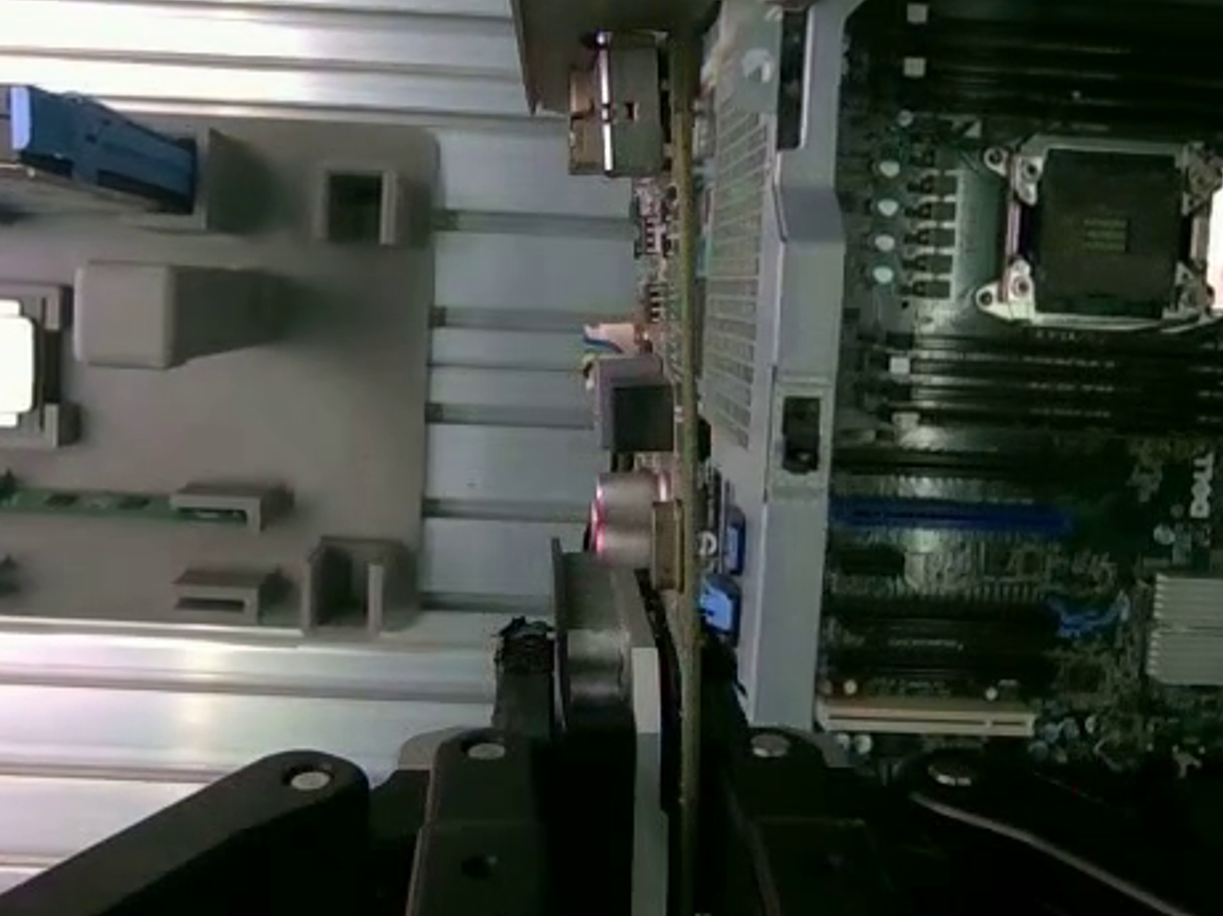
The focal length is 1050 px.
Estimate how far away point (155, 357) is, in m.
0.28
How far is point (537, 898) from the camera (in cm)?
8.0
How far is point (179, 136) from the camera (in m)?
0.38
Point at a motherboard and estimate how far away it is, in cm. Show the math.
Pixel: (1126, 465)
Opposite edges: (1114, 766), (1139, 7)
Size in pixels = sqrt((1139 - 1114)^2 + (766 - 7)^2) = 759 px
Real size: about 30.6 cm
Depth = focal length * real size / size in pixels = 1050 * 30.6 / 759 = 42.3 cm
